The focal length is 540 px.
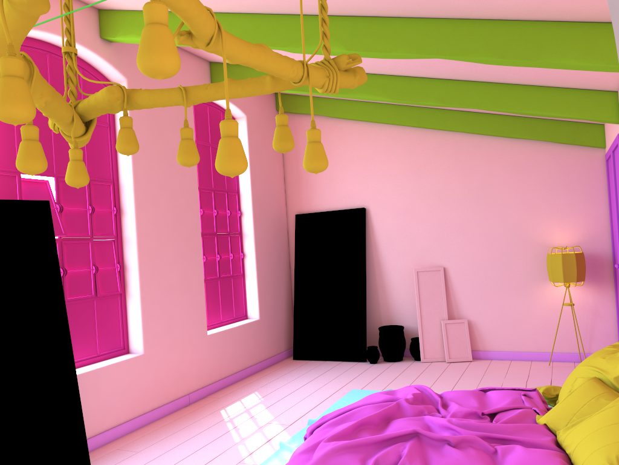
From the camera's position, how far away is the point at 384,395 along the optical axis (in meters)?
4.47

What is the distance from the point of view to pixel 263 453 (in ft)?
14.7

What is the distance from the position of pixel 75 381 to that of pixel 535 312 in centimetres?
556

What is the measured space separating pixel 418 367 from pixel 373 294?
51.9 inches

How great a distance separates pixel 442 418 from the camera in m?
3.68

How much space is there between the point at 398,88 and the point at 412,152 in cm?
195

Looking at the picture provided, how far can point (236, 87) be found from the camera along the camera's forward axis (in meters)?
2.39

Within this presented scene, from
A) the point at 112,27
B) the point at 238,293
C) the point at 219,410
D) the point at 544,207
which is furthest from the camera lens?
the point at 238,293

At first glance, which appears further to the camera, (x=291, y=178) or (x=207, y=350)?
(x=291, y=178)

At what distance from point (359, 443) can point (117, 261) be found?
3299 mm

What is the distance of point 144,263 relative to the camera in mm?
5567

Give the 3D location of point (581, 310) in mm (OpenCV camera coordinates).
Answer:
(3439, 912, 6784)

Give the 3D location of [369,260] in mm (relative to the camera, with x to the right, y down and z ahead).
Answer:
(894, 326, 7966)

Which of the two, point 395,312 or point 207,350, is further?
point 395,312

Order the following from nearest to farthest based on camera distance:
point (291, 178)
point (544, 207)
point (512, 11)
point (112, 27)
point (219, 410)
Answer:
point (512, 11) → point (112, 27) → point (219, 410) → point (544, 207) → point (291, 178)

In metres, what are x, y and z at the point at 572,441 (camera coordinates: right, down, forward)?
(1.57, 1.21, 3.21)

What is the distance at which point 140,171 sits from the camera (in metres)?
5.60

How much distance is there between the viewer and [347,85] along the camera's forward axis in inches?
95.2

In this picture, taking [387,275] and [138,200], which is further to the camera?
[387,275]

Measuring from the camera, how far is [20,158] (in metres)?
1.87

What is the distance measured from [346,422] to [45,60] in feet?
13.6

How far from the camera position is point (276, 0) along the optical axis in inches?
160

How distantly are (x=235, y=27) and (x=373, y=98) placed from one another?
6.49 ft
